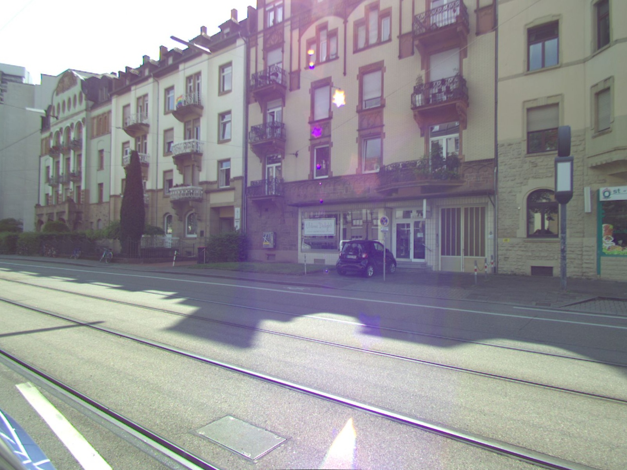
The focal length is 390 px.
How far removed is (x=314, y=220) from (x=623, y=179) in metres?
18.1

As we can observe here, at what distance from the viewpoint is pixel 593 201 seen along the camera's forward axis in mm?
14960

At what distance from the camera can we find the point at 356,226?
28.2 meters

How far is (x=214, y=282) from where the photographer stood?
54.1ft

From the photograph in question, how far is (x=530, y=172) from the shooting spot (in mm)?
16466

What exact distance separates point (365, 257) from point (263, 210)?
1166 centimetres

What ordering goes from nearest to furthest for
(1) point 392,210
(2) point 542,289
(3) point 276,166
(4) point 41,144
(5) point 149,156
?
(2) point 542,289, (1) point 392,210, (3) point 276,166, (5) point 149,156, (4) point 41,144

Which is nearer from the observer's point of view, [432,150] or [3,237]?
[432,150]

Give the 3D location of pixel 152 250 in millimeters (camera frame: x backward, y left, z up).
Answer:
(-34258, 13969, -1349)

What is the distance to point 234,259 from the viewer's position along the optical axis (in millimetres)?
25764

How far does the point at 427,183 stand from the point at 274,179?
11.2 m

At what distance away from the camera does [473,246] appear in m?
18.2

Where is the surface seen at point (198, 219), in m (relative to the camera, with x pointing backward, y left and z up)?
(-29.85, 8.71, 1.13)

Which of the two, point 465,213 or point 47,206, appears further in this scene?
point 47,206

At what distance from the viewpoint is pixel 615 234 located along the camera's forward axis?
1455 centimetres

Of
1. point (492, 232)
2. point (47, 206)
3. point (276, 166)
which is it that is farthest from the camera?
point (47, 206)

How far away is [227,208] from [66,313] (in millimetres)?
20555

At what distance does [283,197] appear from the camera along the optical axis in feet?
82.2

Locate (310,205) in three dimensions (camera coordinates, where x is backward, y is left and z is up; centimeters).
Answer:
(-2262, 17, 166)

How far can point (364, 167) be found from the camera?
21849 millimetres

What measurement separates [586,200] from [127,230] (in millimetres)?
25668

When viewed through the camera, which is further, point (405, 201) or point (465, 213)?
point (405, 201)

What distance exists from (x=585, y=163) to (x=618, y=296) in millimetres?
6134
